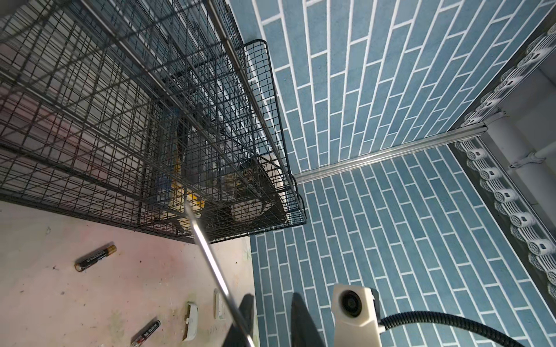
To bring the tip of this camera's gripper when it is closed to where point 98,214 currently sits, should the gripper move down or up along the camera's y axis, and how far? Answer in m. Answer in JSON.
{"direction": "up", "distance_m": 0.021}

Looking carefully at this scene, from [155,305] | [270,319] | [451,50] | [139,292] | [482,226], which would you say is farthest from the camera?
[482,226]

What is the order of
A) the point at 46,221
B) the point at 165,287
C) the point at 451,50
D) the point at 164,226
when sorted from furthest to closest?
the point at 451,50
the point at 164,226
the point at 165,287
the point at 46,221

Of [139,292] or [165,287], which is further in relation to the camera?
[165,287]

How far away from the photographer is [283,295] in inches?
28.77

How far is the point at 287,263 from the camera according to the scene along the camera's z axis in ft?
2.51

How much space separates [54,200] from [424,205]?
928 millimetres

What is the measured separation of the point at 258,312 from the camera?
739 mm

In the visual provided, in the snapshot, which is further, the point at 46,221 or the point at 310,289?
the point at 310,289

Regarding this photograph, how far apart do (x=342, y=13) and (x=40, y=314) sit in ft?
1.84

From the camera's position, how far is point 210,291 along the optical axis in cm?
45.1

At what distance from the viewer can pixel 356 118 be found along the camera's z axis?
598 millimetres

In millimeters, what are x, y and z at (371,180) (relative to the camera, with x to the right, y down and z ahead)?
(406, -35, 779)

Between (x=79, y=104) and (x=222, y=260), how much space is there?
0.41 metres

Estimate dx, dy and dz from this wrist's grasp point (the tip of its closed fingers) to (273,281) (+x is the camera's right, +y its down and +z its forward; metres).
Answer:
(0.013, 0.283, 0.665)

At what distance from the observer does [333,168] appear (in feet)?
2.69

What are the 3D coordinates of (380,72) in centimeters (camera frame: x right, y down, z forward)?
(26.5, -26.3, 46.7)

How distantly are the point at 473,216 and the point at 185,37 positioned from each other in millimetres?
939

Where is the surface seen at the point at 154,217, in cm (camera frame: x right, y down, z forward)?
(-18.0, 4.0, 30.3)

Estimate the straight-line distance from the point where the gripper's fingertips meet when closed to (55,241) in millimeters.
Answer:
256

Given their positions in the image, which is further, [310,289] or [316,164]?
[316,164]

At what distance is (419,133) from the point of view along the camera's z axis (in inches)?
28.27

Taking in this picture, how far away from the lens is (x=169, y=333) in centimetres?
31.9

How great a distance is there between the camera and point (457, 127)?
722 millimetres

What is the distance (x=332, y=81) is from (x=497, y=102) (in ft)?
1.94

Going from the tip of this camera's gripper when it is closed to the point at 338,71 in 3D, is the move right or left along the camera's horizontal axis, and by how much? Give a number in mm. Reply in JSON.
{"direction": "right", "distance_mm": 157}

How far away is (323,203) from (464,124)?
56.8 centimetres
